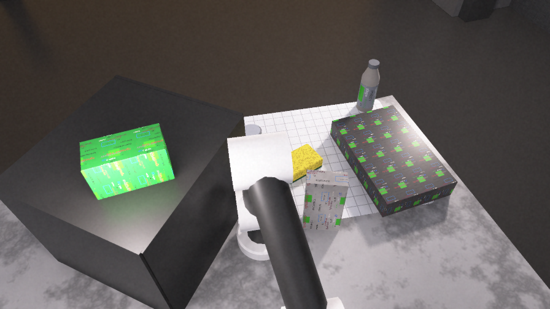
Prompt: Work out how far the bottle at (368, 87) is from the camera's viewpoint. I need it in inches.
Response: 44 in

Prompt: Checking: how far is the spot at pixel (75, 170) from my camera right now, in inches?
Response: 27 in

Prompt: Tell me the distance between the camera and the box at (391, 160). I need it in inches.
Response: 39 in

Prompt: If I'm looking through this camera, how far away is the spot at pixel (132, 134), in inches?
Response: 25 in

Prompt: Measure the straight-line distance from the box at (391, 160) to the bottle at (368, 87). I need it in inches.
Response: 10 in

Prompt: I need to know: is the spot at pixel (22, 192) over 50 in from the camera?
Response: no

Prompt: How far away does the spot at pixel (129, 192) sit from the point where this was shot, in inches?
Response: 26 in

